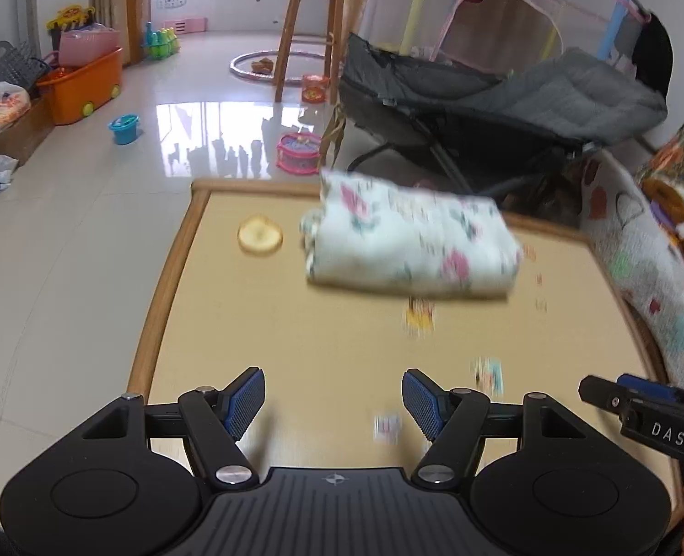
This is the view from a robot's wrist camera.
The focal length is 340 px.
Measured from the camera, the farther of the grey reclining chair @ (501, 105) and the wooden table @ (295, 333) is the grey reclining chair.
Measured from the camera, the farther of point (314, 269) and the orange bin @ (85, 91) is the orange bin @ (85, 91).
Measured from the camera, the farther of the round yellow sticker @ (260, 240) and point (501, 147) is point (501, 147).
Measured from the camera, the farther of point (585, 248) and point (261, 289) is point (585, 248).
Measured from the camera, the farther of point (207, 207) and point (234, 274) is point (207, 207).
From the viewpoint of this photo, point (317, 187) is 0.335 metres away.
